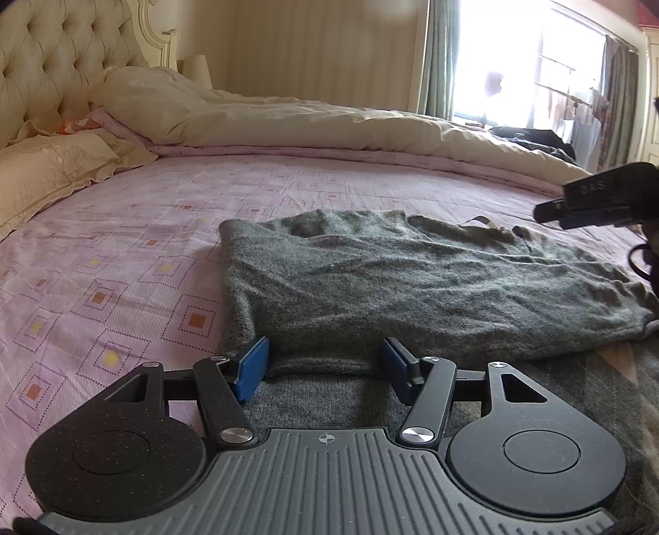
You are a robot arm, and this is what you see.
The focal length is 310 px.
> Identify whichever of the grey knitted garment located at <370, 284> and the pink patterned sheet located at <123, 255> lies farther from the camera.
the pink patterned sheet
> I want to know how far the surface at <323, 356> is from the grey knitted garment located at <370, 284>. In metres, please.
0.058m
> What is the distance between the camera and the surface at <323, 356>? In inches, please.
5.5in
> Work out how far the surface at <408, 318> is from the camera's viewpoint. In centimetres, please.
15.7cm
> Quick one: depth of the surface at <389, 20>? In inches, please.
58.4in
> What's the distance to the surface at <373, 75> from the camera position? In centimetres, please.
172.1cm
